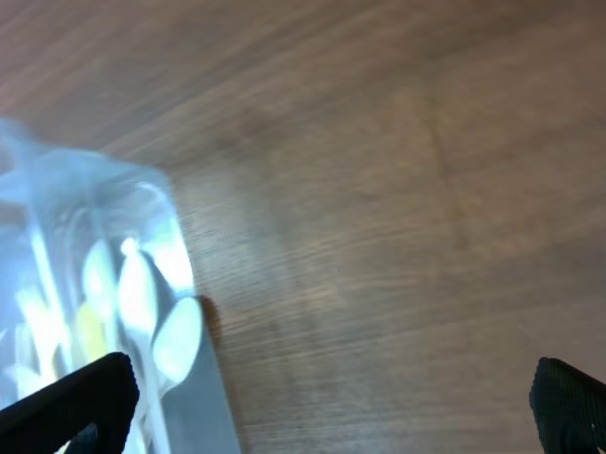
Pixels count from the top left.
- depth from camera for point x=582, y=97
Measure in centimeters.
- Roughly 17.7 cm
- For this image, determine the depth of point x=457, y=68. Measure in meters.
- Roughly 0.199 m
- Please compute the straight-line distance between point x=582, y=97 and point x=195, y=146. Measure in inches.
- Roughly 8.5 in
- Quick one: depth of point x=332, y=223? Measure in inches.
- Roughly 9.1 in
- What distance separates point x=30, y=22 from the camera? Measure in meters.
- Roughly 0.328 m
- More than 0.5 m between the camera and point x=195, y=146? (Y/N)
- N
